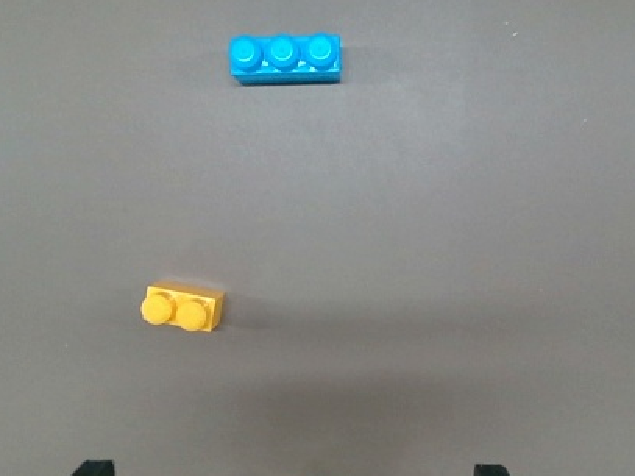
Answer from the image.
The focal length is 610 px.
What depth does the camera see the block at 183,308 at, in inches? It's about 20.8 inches away.
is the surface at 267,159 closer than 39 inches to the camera yes
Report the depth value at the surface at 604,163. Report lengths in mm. Roughly 551 millimetres.
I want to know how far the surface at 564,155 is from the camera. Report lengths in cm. It's 55.2 centimetres away.
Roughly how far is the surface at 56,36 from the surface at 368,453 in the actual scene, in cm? 48.9 centimetres or so.
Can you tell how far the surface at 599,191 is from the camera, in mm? Approximately 553 millimetres.
